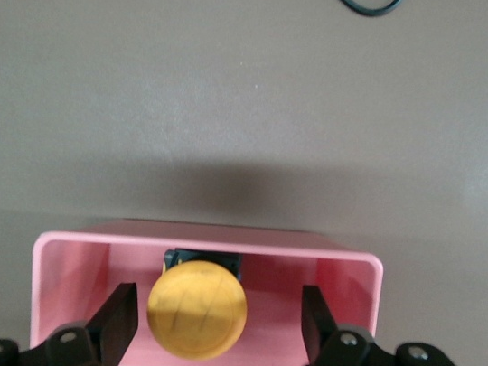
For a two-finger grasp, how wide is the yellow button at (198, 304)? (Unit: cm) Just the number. 3.7
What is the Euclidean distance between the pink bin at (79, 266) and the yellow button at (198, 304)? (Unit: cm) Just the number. 7.7
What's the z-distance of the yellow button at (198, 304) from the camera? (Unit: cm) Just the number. 13.1
